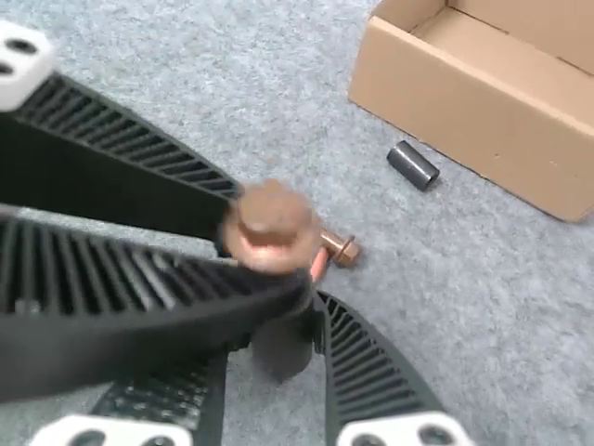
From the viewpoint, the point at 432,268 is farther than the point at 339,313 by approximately 14 centimeters.
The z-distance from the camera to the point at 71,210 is 11 centimeters.
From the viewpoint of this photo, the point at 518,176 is 28 centimeters away.
